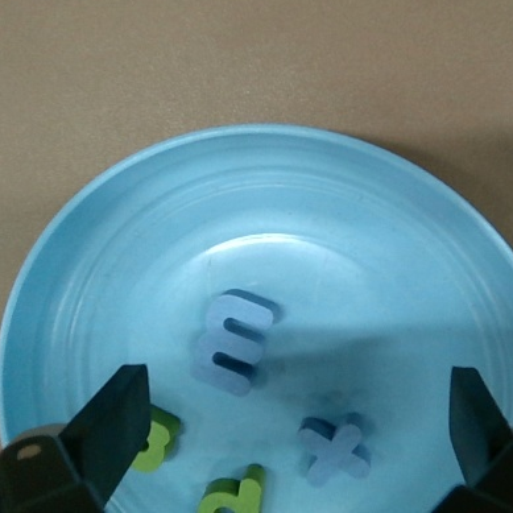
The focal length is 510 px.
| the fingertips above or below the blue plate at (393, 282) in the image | below |
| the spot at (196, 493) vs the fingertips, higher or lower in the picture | lower |
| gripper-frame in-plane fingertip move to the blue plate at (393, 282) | 3.3 centimetres to the right / 3.1 centimetres up |
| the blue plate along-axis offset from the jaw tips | 2.4 centimetres |
